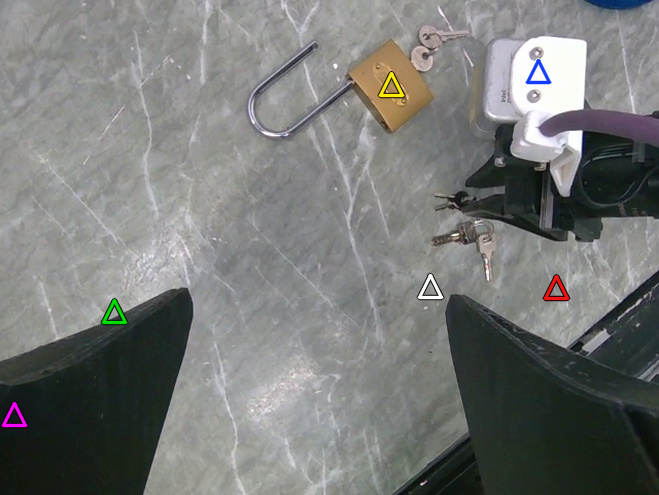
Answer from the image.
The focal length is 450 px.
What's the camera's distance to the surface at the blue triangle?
Approximately 7.6 inches

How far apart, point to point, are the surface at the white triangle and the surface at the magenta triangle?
Approximately 13.2 inches

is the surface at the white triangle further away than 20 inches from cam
Nope

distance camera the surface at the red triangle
Approximately 15.7 inches

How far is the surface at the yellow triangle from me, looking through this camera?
Approximately 13.5 inches

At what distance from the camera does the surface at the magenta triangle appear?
Approximately 2.7 inches

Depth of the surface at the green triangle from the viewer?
Approximately 13.0 inches

